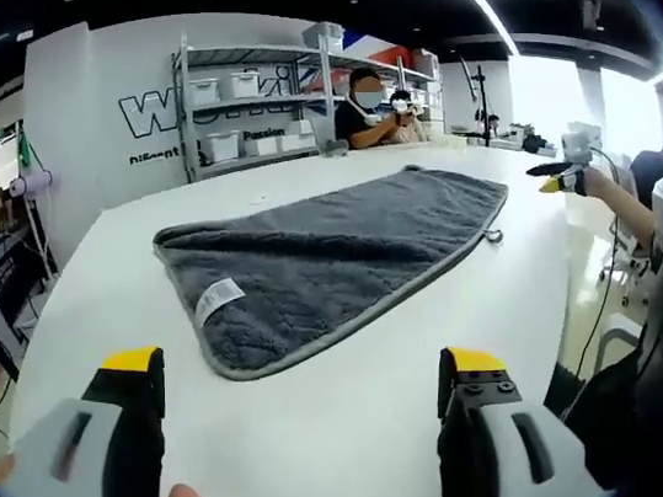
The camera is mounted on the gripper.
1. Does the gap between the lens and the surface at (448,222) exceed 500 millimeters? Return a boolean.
false
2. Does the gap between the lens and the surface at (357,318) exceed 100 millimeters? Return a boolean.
true
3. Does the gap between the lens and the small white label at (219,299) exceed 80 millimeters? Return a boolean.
true
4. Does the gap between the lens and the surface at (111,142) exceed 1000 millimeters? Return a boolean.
true
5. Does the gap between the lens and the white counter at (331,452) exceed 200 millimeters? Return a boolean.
false
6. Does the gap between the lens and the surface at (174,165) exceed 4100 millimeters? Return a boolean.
false
